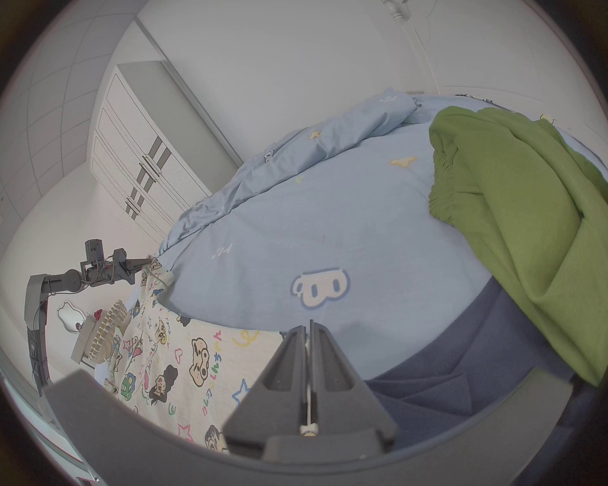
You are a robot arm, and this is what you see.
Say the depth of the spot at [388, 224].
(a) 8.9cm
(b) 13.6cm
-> (b)
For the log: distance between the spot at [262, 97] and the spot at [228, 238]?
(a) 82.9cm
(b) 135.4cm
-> (b)
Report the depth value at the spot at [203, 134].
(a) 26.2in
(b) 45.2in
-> (b)
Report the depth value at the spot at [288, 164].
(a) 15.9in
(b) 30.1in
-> (a)
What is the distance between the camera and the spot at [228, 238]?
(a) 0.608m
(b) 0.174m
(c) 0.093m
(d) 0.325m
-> (d)
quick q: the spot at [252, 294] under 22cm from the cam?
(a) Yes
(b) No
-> (a)
